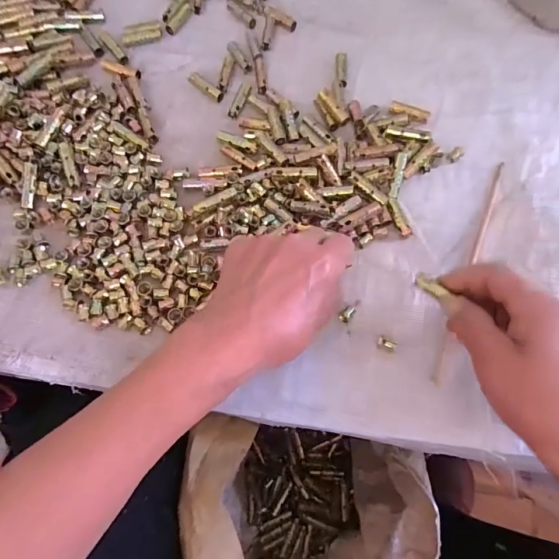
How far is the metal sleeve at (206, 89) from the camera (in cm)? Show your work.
Edges: (189, 75), (222, 98)
True size ≈ 4.2 cm
Size in the image = √((222 - 189)² + (98 - 75)²) = 40 px
Focal length ≈ 400 px
Distance from the camera = focal length · true size / size in the image = 400 · 4.2 / 40 = 42.0 cm
